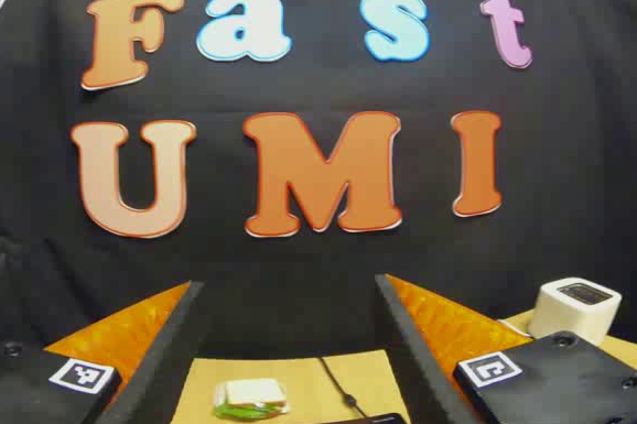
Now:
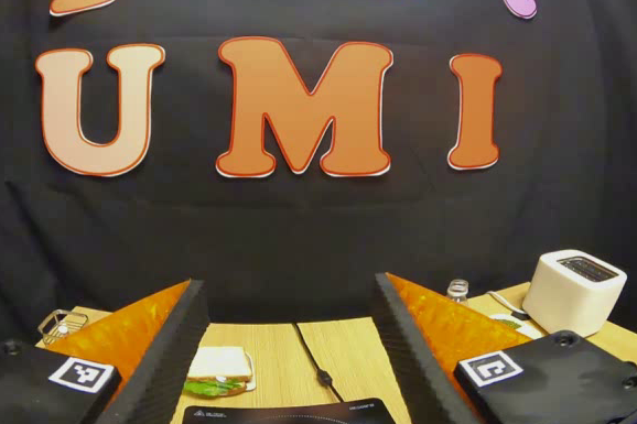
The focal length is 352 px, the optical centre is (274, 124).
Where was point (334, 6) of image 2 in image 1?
[344, 76]
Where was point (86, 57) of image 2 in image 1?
[121, 131]
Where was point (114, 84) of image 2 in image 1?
[149, 156]
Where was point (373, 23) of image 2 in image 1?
[380, 91]
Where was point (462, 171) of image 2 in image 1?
[467, 218]
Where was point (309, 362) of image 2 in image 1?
[335, 388]
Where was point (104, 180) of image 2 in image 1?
[143, 240]
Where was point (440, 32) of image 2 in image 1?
[441, 93]
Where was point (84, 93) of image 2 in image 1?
[120, 163]
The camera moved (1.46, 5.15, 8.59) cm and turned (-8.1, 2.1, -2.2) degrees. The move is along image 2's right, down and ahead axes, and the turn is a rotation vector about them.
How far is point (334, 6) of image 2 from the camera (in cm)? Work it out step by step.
In image 1: (344, 76)
Lens distortion: too large to triangulate
Depth by eye ≈ 70.2 cm
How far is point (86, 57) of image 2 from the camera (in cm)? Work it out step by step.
In image 1: (121, 131)
Lens distortion: too large to triangulate
Depth by eye ≈ 64.2 cm
